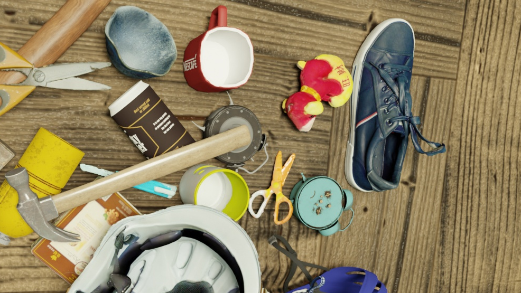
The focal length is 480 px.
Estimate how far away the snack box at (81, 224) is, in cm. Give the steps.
Opposite edges: (120, 194), (48, 267)
Real size: about 15.5 cm
Size in the image = sqrt((120 - 48)^2 + (267 - 194)^2) = 103 px
Distance from the camera = focal length * real size / size in the image = 480 * 15.5 / 103 = 72.2 cm
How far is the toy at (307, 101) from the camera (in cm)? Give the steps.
Opposite edges: (283, 111), (344, 65)
Real size: about 12.4 cm
Size in the image = sqrt((344 - 283)^2 + (111 - 65)^2) = 76 px
Distance from the camera = focal length * real size / size in the image = 480 * 12.4 / 76 = 78.3 cm
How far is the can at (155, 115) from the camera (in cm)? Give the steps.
Opposite edges: (124, 92), (172, 150)
Real size: about 11.0 cm
Size in the image = sqrt((172 - 124)^2 + (150 - 92)^2) = 75 px
Distance from the camera = focal length * real size / size in the image = 480 * 11.0 / 75 = 70.4 cm
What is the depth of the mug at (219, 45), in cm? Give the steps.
Opposite edges: (219, 5), (219, 92)
Real size: about 12.6 cm
Size in the image = 92 - 5 = 87 px
Distance from the camera = focal length * real size / size in the image = 480 * 12.6 / 87 = 69.5 cm
